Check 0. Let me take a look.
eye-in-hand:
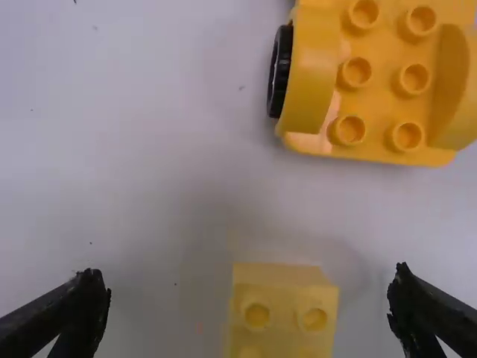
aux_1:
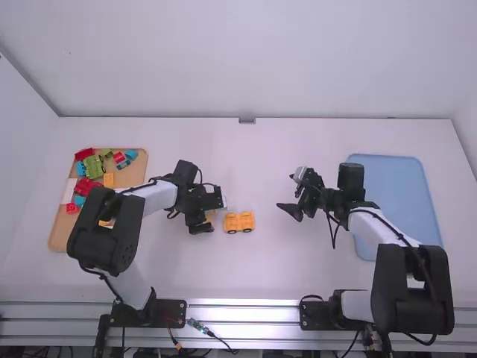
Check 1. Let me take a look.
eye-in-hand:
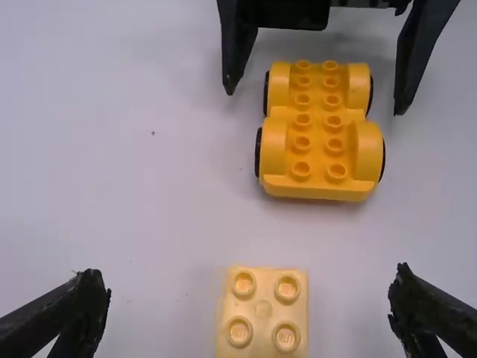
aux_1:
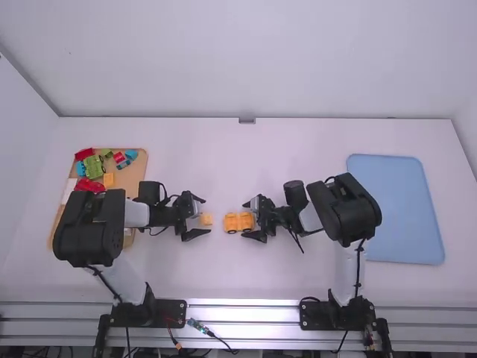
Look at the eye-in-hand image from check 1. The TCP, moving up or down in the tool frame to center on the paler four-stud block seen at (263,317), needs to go 1.5 cm down.
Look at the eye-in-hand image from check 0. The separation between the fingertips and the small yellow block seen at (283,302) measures 1.5 cm.
